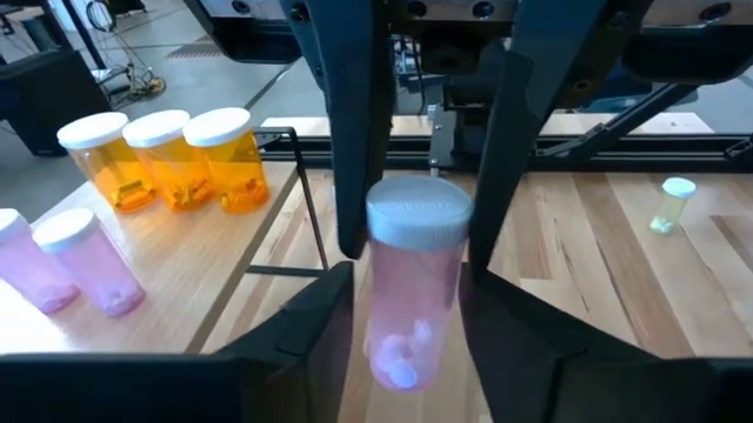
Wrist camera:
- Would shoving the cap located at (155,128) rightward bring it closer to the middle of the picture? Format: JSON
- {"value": "yes"}
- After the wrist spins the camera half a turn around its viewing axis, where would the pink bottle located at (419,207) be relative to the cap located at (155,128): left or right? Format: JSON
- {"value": "left"}
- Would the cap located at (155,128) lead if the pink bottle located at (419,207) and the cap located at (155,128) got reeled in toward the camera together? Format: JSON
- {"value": "no"}
